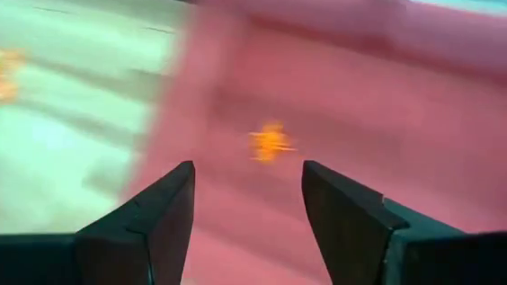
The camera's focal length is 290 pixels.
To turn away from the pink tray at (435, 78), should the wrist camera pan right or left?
left
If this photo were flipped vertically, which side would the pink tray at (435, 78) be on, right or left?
right
